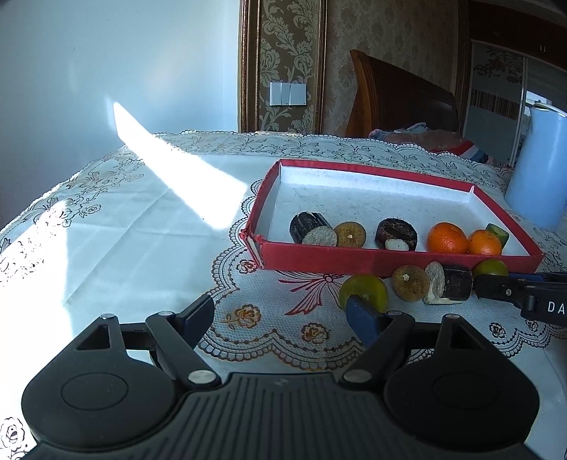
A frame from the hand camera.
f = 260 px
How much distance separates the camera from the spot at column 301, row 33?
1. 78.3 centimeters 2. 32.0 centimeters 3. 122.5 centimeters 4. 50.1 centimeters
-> 1.
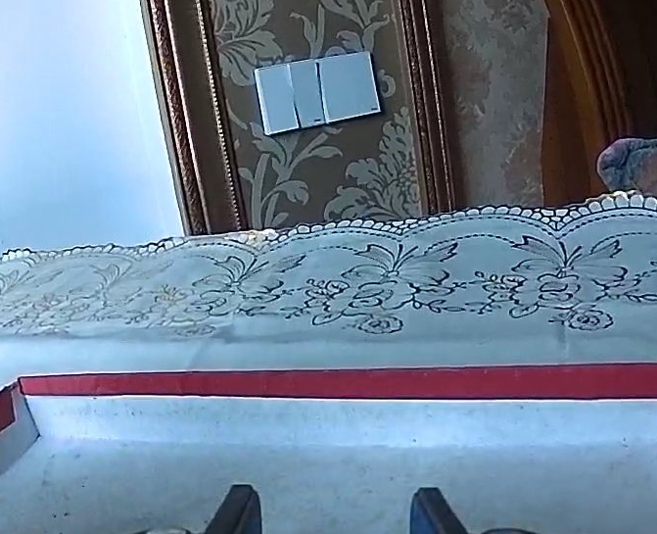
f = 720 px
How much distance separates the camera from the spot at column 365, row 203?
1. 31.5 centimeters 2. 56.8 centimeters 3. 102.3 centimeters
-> 3.
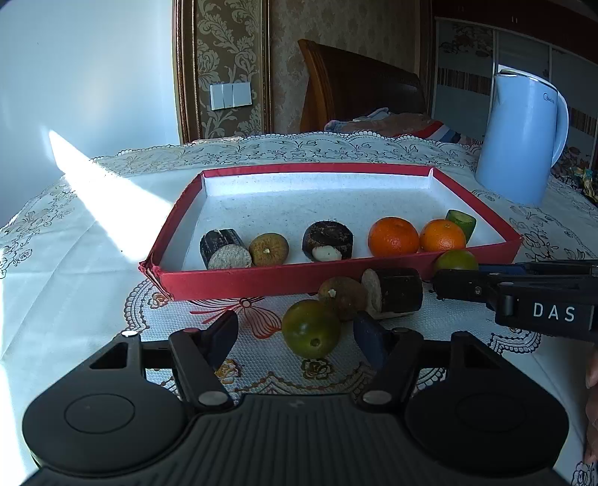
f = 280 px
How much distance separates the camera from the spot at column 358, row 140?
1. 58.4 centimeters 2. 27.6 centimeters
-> 1.
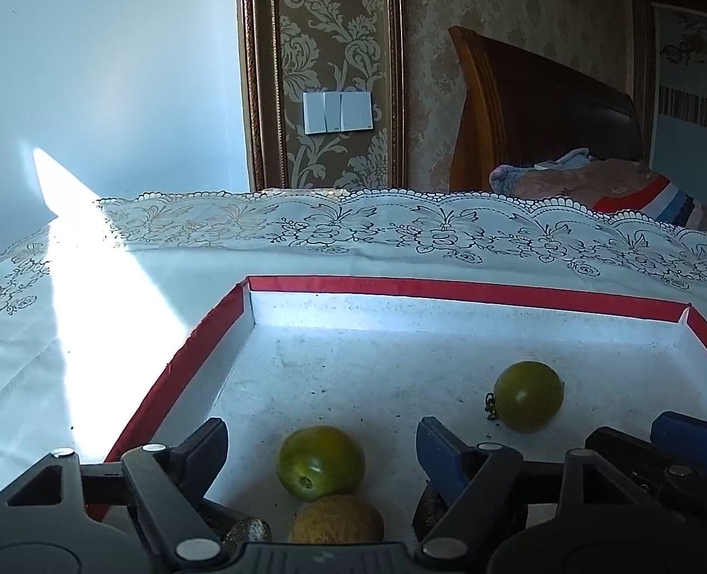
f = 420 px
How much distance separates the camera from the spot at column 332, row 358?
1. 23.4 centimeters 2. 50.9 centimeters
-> 1.
